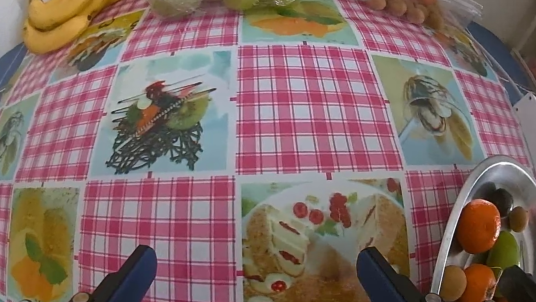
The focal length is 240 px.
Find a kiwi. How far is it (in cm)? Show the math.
Position in the image: (192, 111)
Endpoints: (173, 129), (208, 95)
Apparent size = √((208 - 173)² + (129 - 95)²) = 49 px
Real size ≈ 3.7 cm
Depth = focal length × real size / apparent size = 240 × 3.7 / 49 = 18.1 cm
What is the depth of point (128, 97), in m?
0.183
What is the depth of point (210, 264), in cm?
13.8
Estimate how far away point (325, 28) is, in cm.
20.3
